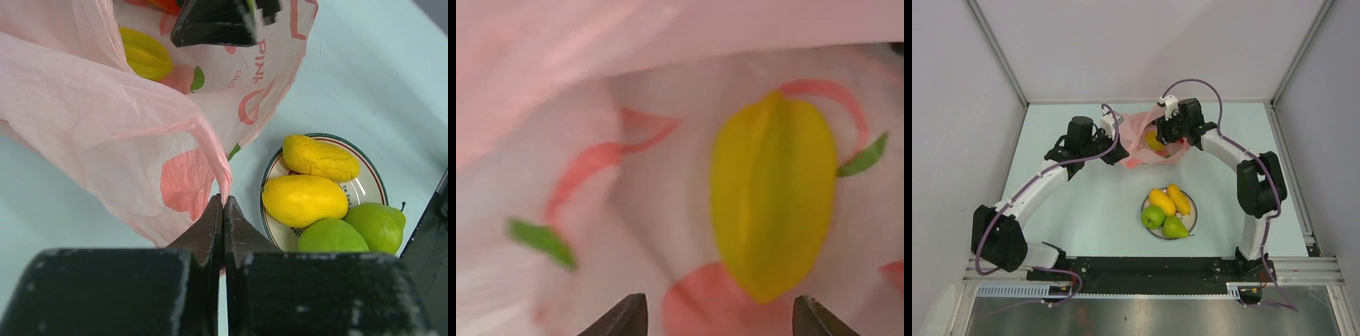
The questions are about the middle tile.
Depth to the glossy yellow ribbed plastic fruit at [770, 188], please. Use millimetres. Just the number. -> 224
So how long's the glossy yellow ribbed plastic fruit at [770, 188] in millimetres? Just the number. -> 99
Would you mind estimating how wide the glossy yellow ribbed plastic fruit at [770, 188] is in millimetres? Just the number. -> 57
